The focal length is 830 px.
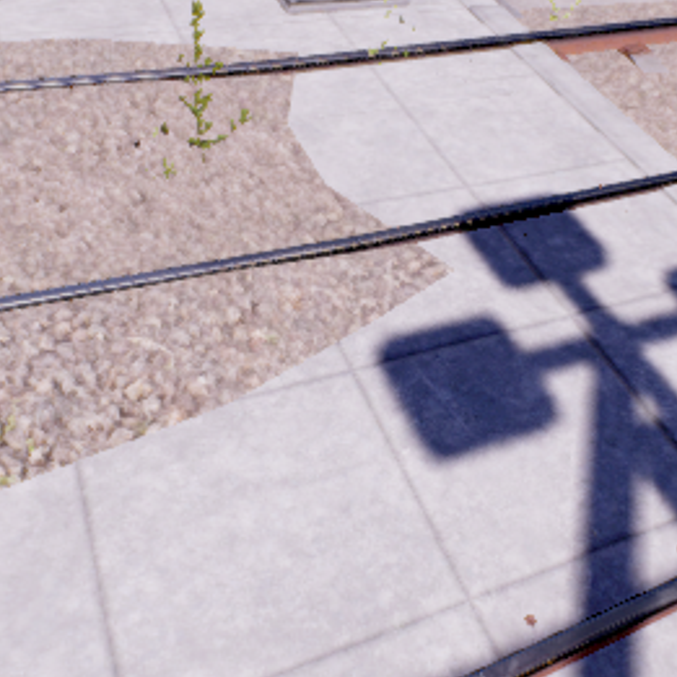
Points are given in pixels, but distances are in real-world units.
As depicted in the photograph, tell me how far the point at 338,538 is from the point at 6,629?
1.20 meters

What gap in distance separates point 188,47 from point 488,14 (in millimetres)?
2623

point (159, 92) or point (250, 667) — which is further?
point (159, 92)

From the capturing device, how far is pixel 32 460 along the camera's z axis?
3.58 m

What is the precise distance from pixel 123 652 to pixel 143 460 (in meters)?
0.81

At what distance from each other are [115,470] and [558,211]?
2994mm

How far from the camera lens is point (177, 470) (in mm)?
3569

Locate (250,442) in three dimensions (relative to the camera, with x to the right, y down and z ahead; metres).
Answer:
(-0.36, 0.44, 3.68)

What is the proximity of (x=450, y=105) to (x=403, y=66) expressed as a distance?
639 mm

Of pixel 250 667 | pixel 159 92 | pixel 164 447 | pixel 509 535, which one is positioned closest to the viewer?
pixel 250 667

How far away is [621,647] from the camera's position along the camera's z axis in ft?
10.0

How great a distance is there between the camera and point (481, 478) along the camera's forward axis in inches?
141

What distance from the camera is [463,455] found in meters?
3.66

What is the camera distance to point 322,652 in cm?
304

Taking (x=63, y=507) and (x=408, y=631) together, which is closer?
(x=408, y=631)

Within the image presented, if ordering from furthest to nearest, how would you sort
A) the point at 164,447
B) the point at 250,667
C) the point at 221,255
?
the point at 221,255
the point at 164,447
the point at 250,667

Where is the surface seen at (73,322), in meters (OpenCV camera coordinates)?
(-1.20, -0.09, 4.03)

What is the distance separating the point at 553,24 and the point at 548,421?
4.96 metres

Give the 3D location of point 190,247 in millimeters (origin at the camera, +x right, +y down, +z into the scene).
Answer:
(-757, -494, 4500)

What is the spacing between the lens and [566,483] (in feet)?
11.7

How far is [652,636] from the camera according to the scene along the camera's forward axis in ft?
10.1

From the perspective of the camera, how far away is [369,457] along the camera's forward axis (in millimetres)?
3639

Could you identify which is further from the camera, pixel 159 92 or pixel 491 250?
pixel 159 92
